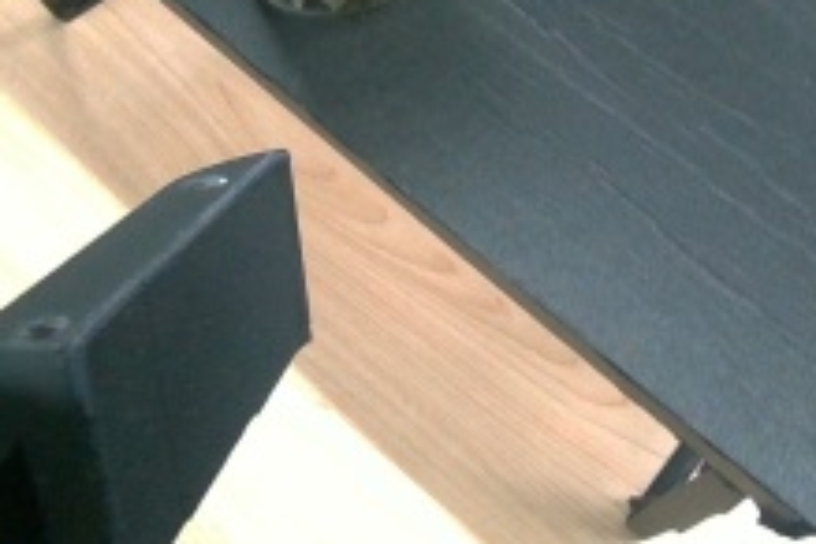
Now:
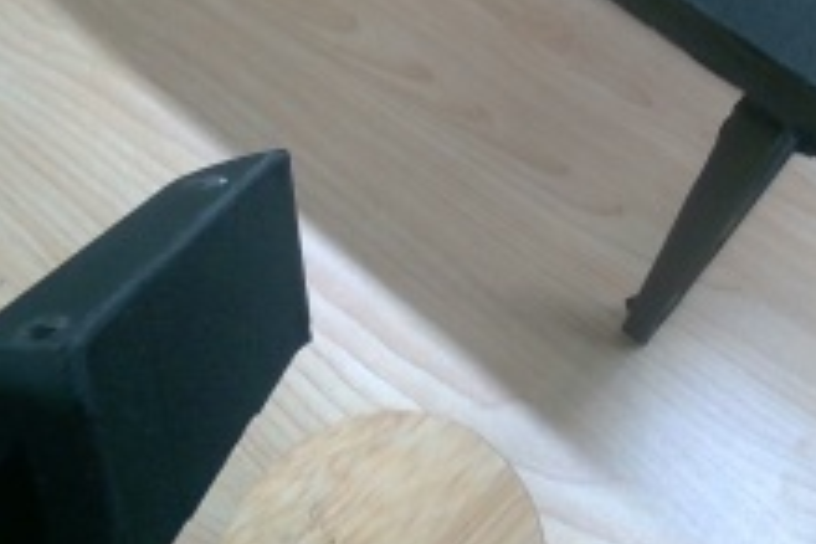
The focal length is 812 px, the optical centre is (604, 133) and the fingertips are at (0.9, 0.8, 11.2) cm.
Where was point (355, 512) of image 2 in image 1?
out of view
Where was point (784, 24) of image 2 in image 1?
[738, 421]
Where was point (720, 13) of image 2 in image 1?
[680, 407]
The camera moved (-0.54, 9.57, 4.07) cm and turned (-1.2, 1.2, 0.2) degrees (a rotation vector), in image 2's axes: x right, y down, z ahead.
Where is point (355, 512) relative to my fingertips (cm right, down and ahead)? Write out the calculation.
Same point in image 1: out of view, so can't triangulate
Estimated depth ≈ 17.2 cm
Right of the camera = (x − centre x) × depth / focal length = (355 − 604) × 17.2 / 812 = -5.3 cm
Down from the camera = (y − centre y) × depth / focal length = (512 − 133) × 17.2 / 812 = 8.0 cm
From the fingertips = (right, down, depth) − fingertips = (-5.3, 8.0, 17.2) − (0.9, 0.8, 11.2) = (-6.2, 7.2, 6.0) cm
Is that point where the fingertips would close? no
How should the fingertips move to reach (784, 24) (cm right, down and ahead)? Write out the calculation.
Same point in image 1: (738, 421)
Lens distortion: small
With the camera's turn undone = (738, 421) rotated by (1.2, -1.2, -0.2) degrees = (721, 401)
Shift in y = 401 − 24 = 377 px
Pixels from centre = 401 − 133 = 268 px
Depth = (focal length × move down − pixels from centre × move ahead) / shift = (812 × 9.57 − 268 × 4.07) / 377 = (7770.84 − 1090.76) / 377 = 6680.08 / 377 = 17.7 cm
Right of the camera = (x − centre x) × depth / focal length = (784 − 604) × 17.7 / 812 = 3.9 cm
Down from the camera = (y − centre y) × depth / focal length = (24 − 133) × 17.7 / 812 = -2.4 cm
From the fingertips = (right, down, depth) − fingertips = (3.9, -2.4, 17.7) − (0.9, 0.8, 11.2) = (3.0, -3.2, 6.5) cm
Is that point where the fingertips would close? no
